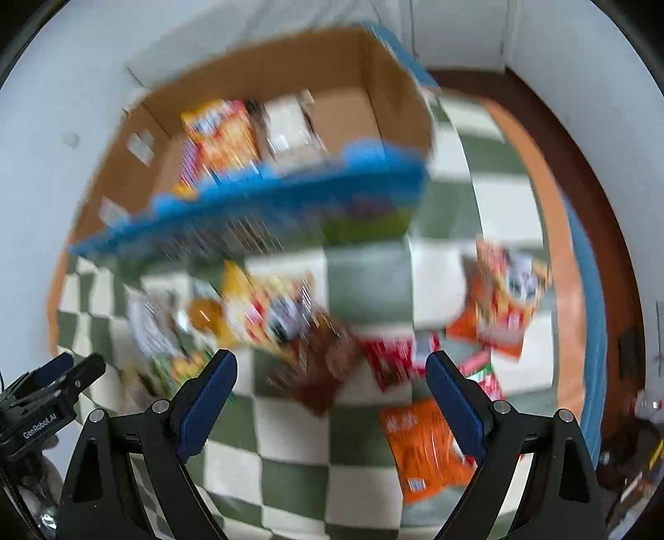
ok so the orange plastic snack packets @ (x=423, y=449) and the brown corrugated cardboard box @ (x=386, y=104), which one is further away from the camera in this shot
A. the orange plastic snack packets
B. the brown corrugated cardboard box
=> B. the brown corrugated cardboard box
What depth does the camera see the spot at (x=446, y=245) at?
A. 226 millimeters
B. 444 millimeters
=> A. 226 millimeters
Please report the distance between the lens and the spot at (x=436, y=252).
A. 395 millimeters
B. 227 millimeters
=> B. 227 millimeters
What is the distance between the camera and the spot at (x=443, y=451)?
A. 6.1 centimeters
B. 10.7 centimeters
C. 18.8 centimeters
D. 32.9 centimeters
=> C. 18.8 centimeters
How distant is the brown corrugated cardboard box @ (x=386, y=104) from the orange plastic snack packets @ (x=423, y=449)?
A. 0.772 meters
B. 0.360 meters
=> B. 0.360 meters
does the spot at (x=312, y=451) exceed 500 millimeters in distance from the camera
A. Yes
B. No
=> B. No
